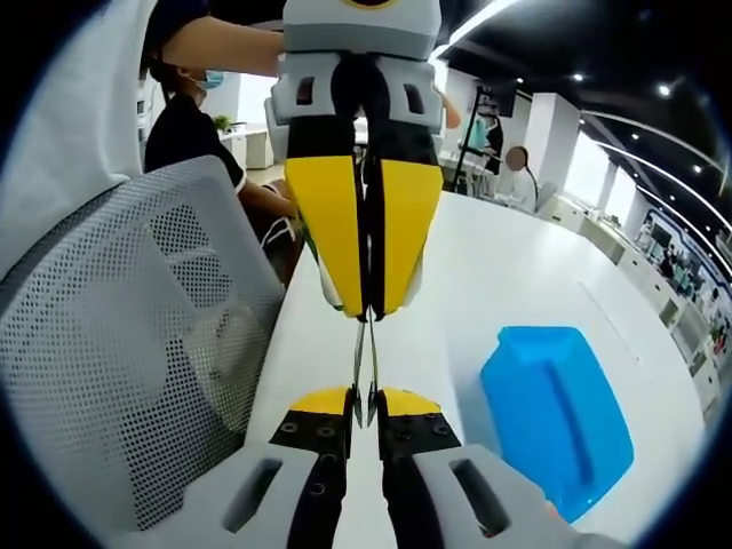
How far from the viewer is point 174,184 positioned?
0.131 meters

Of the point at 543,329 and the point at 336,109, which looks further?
the point at 543,329

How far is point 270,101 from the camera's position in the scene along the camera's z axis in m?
0.070

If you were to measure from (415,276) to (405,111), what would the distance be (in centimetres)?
6.5

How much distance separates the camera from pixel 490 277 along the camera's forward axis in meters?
0.333

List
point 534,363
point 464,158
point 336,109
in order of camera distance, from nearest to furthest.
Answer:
point 336,109 → point 534,363 → point 464,158

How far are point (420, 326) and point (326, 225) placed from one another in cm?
19.3

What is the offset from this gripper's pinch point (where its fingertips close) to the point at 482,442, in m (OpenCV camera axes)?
(0.084, 0.063, 0.014)

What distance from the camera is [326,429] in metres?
0.071

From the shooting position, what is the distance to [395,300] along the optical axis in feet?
0.217

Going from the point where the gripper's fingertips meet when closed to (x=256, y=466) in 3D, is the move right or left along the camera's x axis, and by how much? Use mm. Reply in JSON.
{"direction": "left", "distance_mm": 34}

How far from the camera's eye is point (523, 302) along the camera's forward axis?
29.5 cm

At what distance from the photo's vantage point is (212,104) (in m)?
3.010

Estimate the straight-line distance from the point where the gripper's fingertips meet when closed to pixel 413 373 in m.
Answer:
0.074

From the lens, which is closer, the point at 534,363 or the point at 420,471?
the point at 420,471

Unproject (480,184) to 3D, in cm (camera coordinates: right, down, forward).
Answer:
(117.5, -99.0, 218.3)

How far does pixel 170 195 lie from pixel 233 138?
3.322m

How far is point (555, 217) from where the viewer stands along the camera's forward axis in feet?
9.057

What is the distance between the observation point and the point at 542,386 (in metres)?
0.179

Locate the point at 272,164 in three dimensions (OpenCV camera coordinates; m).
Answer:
(-1.735, -2.114, 3.819)

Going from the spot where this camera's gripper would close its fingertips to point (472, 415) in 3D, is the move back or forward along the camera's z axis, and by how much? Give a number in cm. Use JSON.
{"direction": "forward", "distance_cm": 3.4}

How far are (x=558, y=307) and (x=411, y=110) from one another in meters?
0.382

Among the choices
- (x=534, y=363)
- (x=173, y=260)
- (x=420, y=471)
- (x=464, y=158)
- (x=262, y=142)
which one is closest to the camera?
(x=420, y=471)

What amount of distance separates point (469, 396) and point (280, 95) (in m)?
0.233

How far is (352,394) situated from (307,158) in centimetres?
9.7

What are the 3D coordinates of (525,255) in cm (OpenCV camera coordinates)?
(33.2, -5.1, 43.0)
